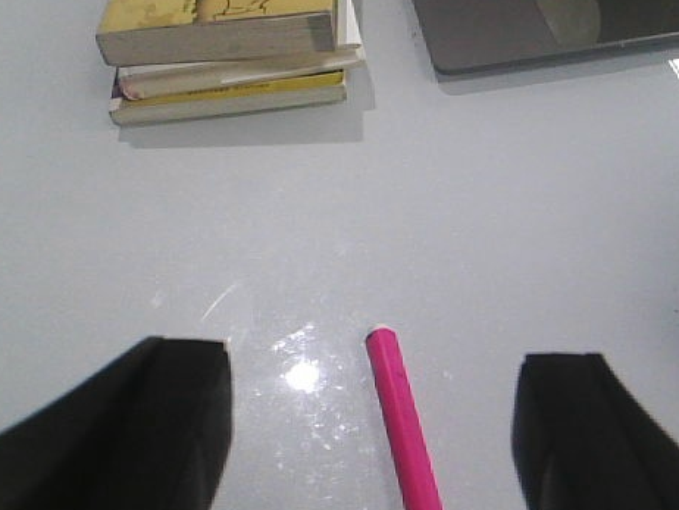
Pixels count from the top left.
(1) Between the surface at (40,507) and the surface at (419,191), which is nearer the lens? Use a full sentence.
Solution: Comparing the surface at (419,191) with the surface at (40,507), the nearer to the camera is the surface at (40,507).
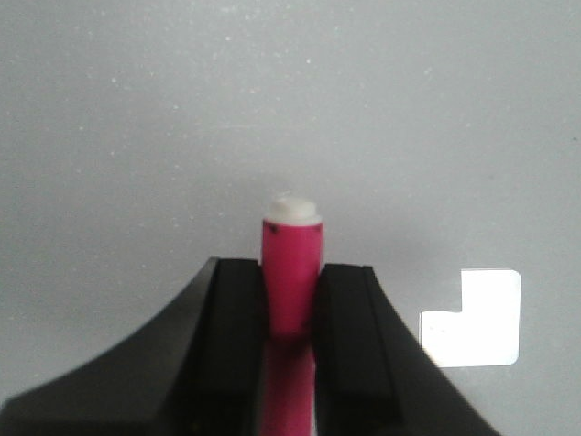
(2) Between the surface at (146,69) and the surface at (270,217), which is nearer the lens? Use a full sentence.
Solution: Comparing the surface at (270,217) with the surface at (146,69), the nearer to the camera is the surface at (270,217).
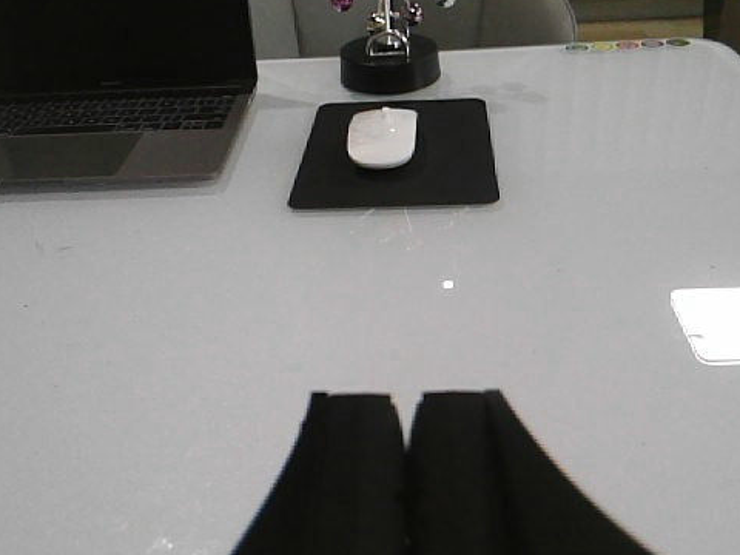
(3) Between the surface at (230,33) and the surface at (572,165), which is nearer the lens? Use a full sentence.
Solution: Comparing the surface at (572,165) with the surface at (230,33), the nearer to the camera is the surface at (572,165).
